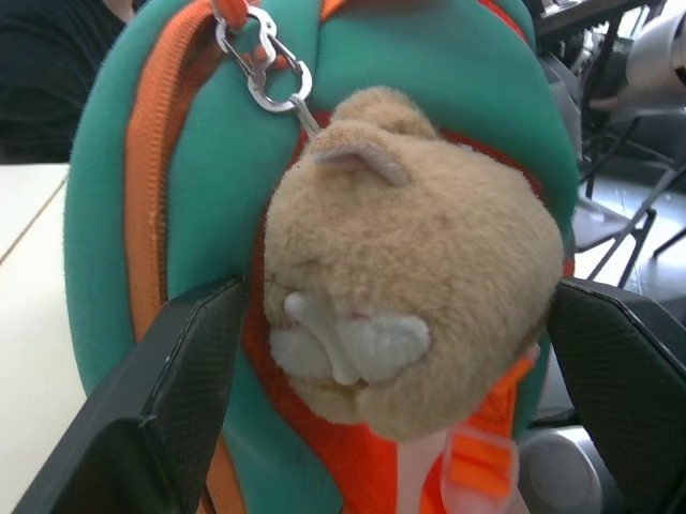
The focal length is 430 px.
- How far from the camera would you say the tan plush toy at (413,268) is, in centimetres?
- 7.8 cm
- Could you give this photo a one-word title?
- Plush
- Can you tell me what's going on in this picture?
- A tan, furry plush toy hangs from a metal clip in front of a green and orange bag, with dark gripper fingers on either side of it.
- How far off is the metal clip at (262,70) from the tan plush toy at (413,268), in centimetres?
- 6.0 cm
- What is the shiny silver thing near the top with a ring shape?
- A metal clip
